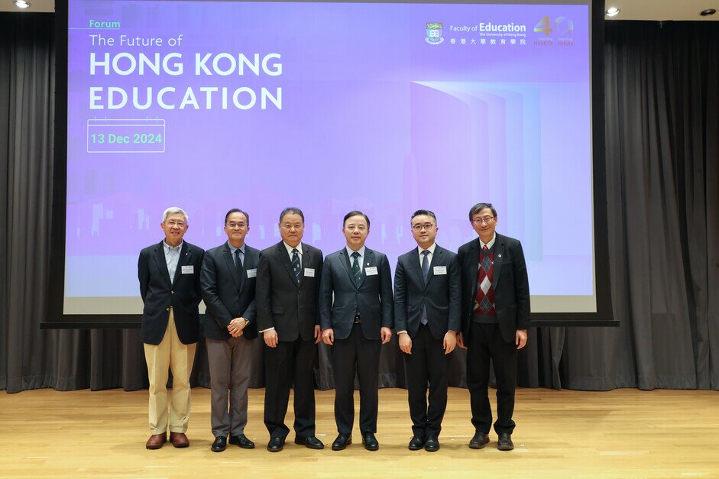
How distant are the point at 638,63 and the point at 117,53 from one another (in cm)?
458

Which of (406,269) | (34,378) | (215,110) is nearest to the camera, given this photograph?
(406,269)

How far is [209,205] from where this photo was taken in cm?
394

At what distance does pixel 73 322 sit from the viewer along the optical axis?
3.84 m

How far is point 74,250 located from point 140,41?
5.18 ft

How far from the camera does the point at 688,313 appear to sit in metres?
5.09

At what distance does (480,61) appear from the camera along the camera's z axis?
4.06 meters

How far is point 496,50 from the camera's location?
13.4ft

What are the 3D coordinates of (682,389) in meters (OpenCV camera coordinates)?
(2.96, 1.37, 5.01)

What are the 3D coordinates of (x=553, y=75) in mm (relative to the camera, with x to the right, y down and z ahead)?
(1442, -1221, 4066)

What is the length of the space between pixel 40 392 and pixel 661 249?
579 centimetres

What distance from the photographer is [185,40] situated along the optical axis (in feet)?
13.1

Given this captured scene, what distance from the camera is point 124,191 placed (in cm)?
391

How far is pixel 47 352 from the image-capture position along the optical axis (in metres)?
5.02

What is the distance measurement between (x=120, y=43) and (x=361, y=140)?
1.88 metres

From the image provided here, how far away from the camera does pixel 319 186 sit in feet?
13.1

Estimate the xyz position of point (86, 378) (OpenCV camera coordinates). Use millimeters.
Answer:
(-2497, 1273, 5008)

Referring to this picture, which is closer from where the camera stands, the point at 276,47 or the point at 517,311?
the point at 517,311

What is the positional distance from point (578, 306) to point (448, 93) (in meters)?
1.82

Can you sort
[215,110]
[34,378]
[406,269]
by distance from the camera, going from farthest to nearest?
[34,378]
[215,110]
[406,269]

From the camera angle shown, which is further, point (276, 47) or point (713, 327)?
point (713, 327)

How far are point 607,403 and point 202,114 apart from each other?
3.91 metres

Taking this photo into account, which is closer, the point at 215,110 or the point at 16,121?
the point at 215,110
